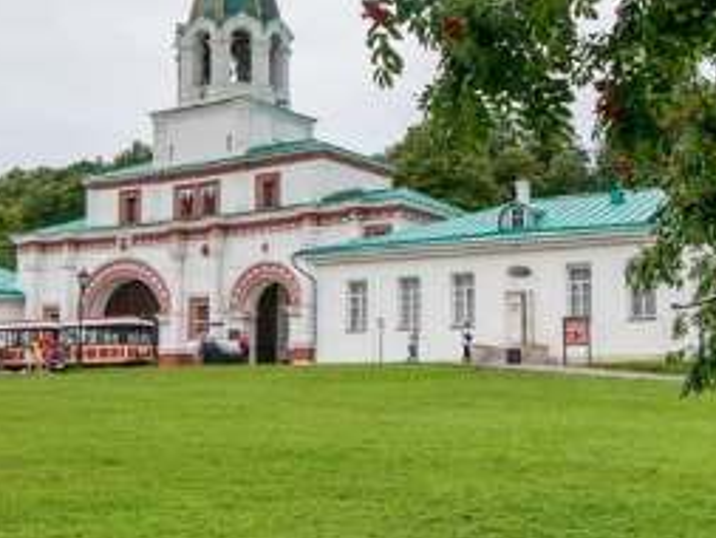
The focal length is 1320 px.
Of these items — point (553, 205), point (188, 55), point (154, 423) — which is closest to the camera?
point (154, 423)

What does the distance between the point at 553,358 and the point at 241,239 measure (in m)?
13.0

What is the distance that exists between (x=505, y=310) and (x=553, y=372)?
7.91 m

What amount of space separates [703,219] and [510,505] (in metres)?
5.77

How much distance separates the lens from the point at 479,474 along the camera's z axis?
13.7m

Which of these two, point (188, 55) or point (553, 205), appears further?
point (188, 55)

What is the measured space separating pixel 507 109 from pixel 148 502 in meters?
7.84

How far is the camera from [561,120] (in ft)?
14.0

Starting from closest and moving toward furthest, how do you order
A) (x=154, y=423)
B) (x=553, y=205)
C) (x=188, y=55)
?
(x=154, y=423) < (x=553, y=205) < (x=188, y=55)

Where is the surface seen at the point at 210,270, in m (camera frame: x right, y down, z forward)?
(-5.39, 0.03, 48.11)

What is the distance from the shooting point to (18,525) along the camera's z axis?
33.5 ft

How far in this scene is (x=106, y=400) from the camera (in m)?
24.1

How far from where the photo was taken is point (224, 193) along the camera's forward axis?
48.8 m

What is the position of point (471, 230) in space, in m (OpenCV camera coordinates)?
(3.59, -1.26, 42.71)

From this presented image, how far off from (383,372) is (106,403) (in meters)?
11.0

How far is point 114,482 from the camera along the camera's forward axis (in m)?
12.7

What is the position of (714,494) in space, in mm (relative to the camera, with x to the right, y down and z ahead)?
(3234, 2032, 12426)

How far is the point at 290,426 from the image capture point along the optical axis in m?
19.3

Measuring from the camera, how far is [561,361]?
39.6 meters

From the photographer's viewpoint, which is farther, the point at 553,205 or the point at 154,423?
the point at 553,205

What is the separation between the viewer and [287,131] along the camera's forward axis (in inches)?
1998

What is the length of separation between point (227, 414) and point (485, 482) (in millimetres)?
8797
